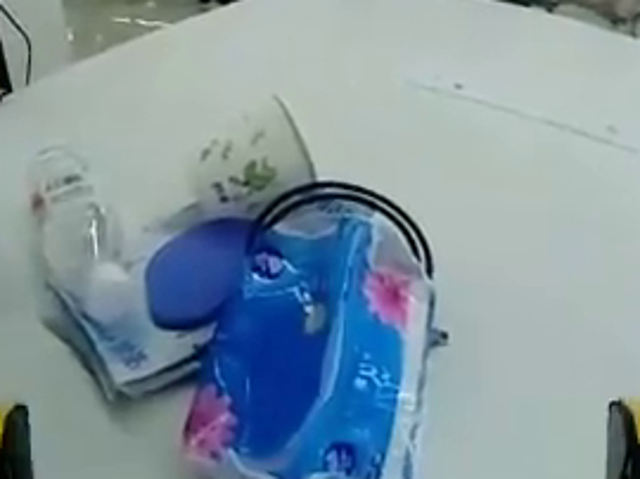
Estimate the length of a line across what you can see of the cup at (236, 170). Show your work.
Real size: about 8.2 cm
Edges: (194, 196), (300, 133)
Size in pixels = sqrt((300 - 194)^2 + (196 - 133)^2) = 123 px
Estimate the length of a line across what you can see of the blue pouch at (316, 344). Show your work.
Real size: about 10.1 cm
Edges: (222, 320), (422, 372)
Size in pixels = sqrt((422 - 222)^2 + (372 - 320)^2) = 207 px
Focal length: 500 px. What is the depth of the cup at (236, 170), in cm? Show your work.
Depth = focal length * real size / size in pixels = 500 * 8.2 / 123 = 33.3 cm
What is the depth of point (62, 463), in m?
0.208
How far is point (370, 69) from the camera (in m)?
0.632
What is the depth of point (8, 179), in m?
0.424
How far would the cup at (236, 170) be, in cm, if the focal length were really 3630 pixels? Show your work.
Depth = focal length * real size / size in pixels = 3630 * 8.2 / 123 = 242.0 cm
